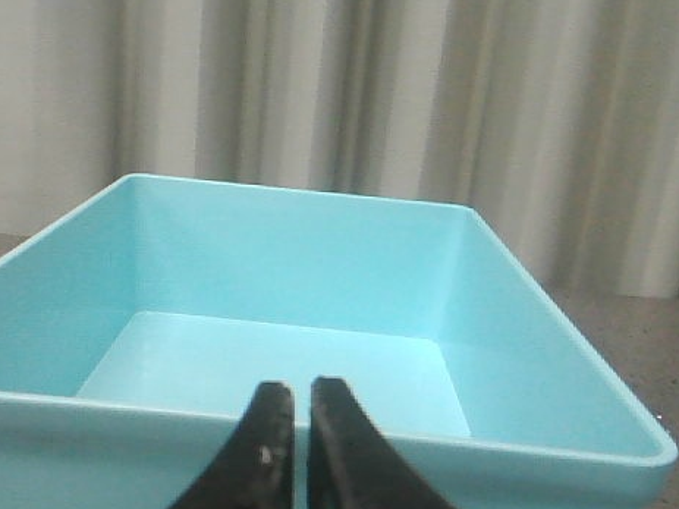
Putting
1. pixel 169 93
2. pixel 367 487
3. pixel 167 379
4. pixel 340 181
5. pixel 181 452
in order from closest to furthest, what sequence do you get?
pixel 367 487 < pixel 181 452 < pixel 167 379 < pixel 169 93 < pixel 340 181

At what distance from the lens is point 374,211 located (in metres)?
0.495

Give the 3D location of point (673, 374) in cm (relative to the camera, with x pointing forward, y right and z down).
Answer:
(54.7, 24.4, 8.8)

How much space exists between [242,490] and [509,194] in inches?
25.31

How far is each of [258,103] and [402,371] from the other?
0.323 m

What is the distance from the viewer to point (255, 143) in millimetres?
686

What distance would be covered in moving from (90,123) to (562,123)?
1.384 ft

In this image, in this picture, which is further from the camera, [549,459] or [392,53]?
[392,53]

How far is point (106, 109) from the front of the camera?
2.125ft

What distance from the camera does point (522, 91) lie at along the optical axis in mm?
669

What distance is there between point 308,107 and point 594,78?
0.255 m

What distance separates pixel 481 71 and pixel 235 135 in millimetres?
236

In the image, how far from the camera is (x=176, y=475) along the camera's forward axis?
20.5 cm

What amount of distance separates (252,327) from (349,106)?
263mm

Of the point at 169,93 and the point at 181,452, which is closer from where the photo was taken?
the point at 181,452

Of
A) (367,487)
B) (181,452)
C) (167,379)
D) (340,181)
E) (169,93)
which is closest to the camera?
(367,487)

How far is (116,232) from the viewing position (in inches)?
17.78

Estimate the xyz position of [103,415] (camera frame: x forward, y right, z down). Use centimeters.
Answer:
(19.7, -6.5, 4.5)

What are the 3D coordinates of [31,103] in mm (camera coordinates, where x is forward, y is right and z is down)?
(621, -268, -132)

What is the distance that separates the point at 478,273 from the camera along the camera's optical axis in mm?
435

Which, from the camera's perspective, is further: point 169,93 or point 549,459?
point 169,93

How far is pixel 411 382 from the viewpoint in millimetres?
457

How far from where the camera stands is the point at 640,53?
26.55 inches
